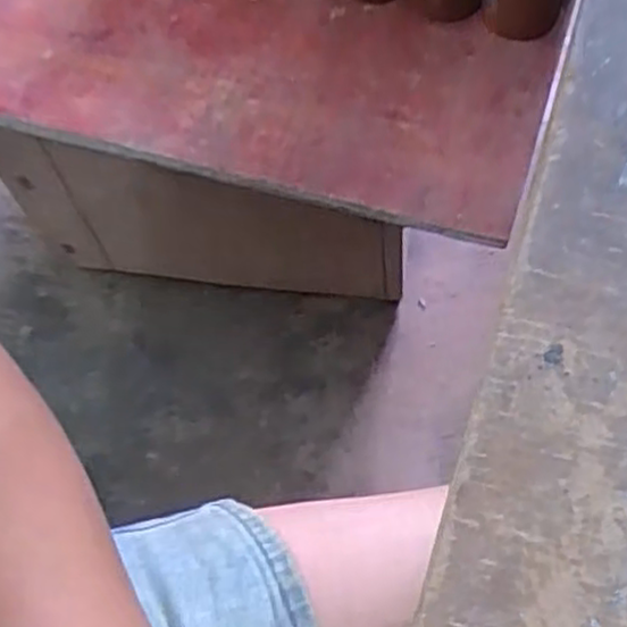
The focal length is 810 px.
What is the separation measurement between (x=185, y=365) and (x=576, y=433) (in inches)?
33.82

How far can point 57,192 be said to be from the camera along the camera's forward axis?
110.1 centimetres

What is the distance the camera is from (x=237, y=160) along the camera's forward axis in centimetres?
77.6

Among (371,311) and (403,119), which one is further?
(371,311)

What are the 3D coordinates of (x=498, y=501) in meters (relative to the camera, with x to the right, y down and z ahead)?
(0.084, 0.086, 0.359)

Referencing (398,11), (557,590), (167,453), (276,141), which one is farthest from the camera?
(167,453)

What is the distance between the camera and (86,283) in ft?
4.216

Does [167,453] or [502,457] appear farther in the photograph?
[167,453]

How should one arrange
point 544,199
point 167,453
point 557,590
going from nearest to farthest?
point 557,590 → point 544,199 → point 167,453

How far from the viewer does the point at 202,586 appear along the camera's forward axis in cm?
41.8

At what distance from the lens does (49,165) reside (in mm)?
1051

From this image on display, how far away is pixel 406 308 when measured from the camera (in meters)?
1.205

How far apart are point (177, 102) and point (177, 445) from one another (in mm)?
486

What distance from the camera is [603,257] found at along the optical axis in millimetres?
422

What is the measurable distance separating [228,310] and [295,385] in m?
0.164

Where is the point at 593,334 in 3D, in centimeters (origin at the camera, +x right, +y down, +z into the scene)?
(14.2, 1.1, 39.7)

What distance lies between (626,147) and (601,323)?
0.408ft

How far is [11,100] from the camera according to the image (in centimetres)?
81.6

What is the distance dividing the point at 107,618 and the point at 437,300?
979 mm

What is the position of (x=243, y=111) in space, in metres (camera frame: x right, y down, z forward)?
(-0.065, -0.198, 0.828)

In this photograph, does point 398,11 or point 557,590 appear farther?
point 398,11

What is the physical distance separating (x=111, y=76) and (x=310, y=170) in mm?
223

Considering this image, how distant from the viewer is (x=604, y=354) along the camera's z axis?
15.42 inches
